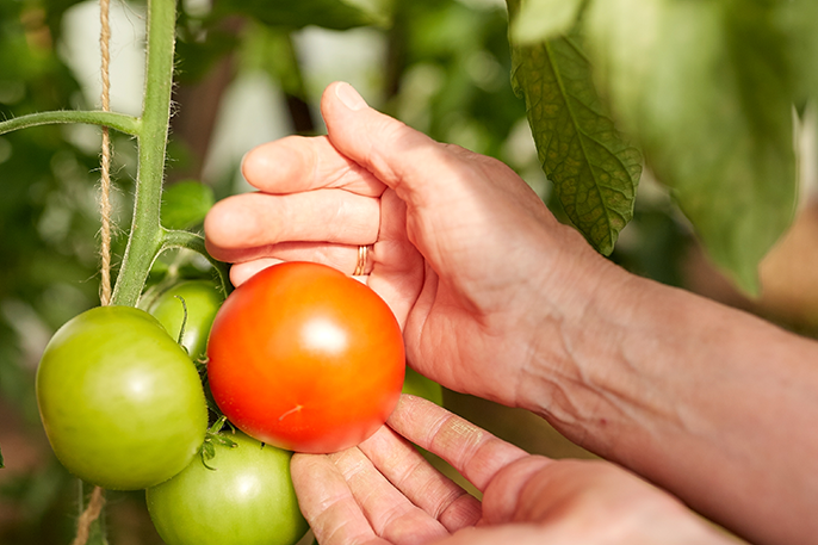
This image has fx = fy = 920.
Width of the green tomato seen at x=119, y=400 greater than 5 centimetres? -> Yes.
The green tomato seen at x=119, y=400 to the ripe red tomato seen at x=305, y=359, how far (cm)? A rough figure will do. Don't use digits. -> Eight centimetres.
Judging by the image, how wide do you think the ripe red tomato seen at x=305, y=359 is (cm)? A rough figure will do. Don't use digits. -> Eight centimetres.
